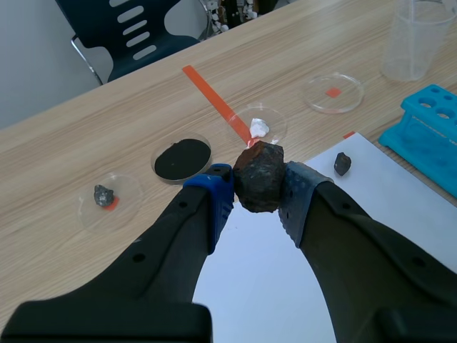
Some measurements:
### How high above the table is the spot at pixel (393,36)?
5.9 cm

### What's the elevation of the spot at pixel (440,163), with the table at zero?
1.9 cm

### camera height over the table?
30.4 cm

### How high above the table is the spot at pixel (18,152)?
0.0 cm

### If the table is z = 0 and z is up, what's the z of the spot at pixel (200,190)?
21.1 cm

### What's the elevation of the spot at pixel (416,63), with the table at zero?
2.9 cm

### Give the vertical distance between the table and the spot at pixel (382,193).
0.0 cm

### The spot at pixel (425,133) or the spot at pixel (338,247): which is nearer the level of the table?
The spot at pixel (425,133)

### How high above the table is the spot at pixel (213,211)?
20.0 cm

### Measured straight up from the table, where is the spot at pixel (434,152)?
2.1 cm

